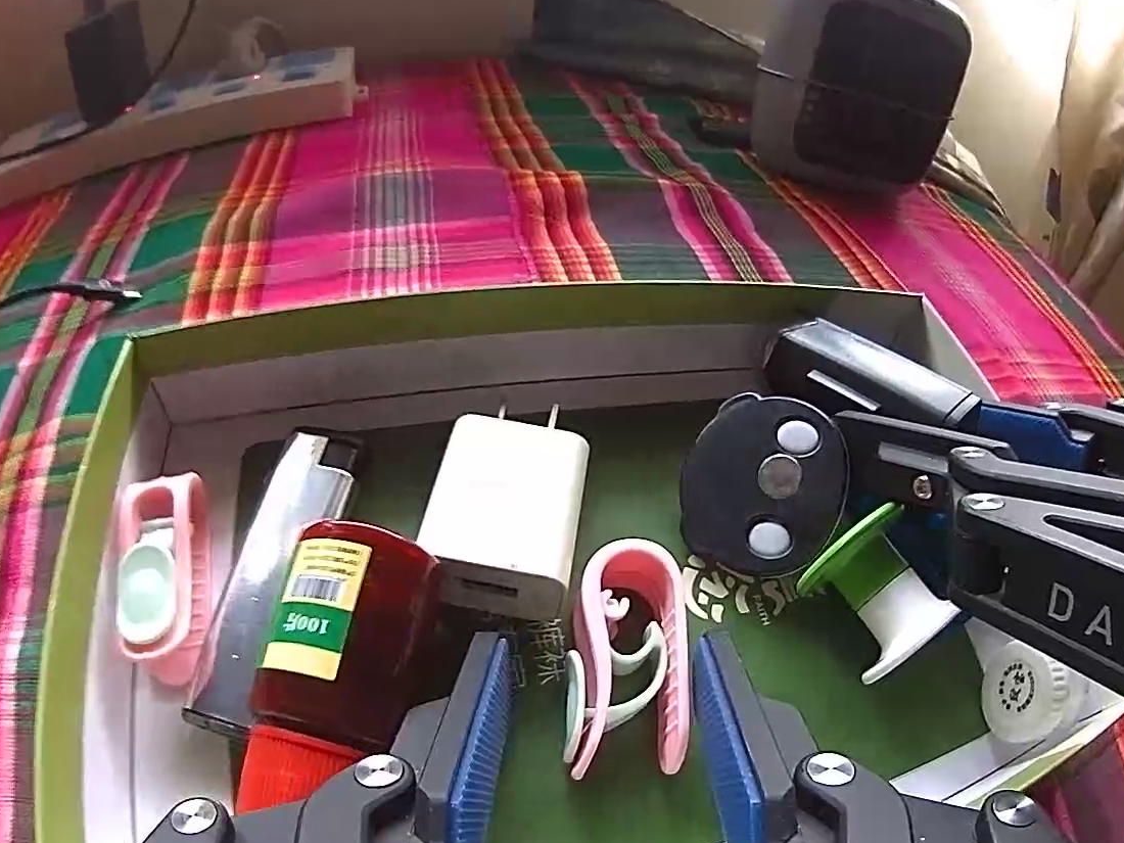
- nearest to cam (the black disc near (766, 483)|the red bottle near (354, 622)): red bottle
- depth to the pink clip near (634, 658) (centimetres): 12.3
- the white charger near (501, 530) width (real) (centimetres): 3.2
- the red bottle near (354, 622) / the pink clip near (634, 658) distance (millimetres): 55
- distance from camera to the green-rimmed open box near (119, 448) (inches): 4.7
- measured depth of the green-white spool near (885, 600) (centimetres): 13.5
